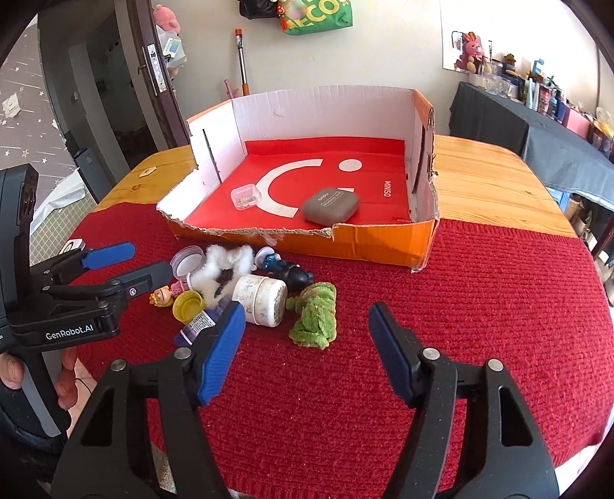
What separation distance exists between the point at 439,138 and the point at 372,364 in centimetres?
43.0

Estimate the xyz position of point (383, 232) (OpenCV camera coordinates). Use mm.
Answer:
(52, -8, 152)

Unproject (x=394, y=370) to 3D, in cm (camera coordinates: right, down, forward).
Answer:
(3.3, 4.6, 7.4)

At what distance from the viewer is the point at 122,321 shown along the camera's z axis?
0.608ft

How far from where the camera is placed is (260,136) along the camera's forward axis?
0.353 meters

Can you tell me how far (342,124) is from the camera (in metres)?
0.307

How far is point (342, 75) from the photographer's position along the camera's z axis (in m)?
0.991

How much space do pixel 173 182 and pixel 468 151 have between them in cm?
55.7

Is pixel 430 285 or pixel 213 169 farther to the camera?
pixel 213 169

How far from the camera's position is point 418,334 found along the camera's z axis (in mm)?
148

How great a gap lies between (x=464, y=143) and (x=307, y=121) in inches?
12.28

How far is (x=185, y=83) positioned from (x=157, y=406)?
5.557 feet

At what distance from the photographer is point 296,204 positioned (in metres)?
0.265

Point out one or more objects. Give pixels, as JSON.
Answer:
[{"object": "small bottle", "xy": [200, 323]}]

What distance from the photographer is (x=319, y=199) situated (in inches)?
9.18

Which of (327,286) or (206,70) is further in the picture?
(206,70)

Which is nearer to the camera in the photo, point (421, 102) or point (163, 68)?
point (421, 102)

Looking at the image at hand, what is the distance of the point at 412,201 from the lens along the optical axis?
0.244 m
